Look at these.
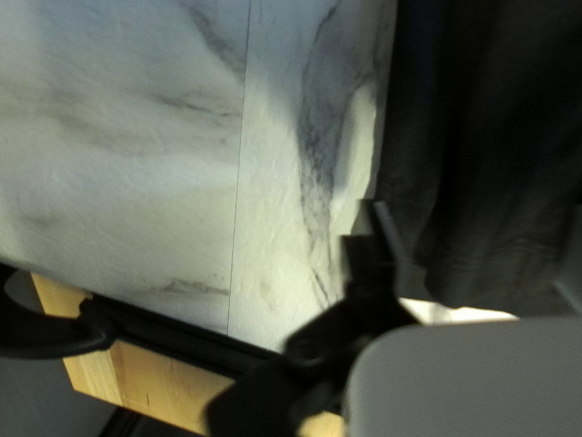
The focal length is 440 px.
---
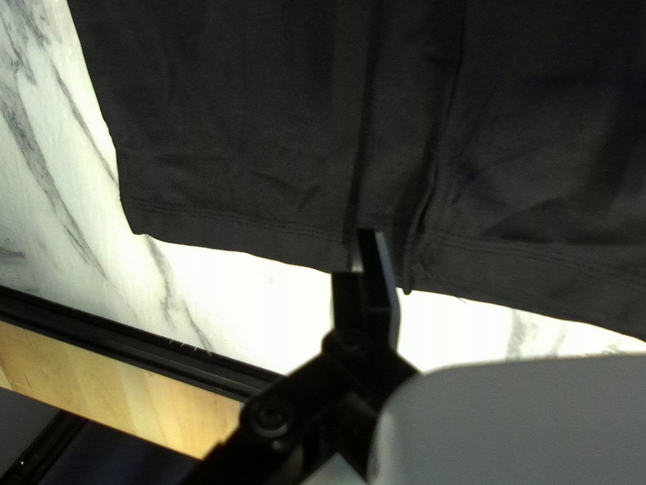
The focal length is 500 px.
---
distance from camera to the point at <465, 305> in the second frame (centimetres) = 22.9
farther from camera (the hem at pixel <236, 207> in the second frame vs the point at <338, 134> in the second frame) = hem at pixel <236, 207> in the second frame
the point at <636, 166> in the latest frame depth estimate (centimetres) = 17.2
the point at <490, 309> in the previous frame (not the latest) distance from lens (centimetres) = 18.3
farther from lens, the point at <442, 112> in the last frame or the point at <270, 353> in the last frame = point at <270, 353> in the last frame
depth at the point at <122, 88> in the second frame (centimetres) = 21.3
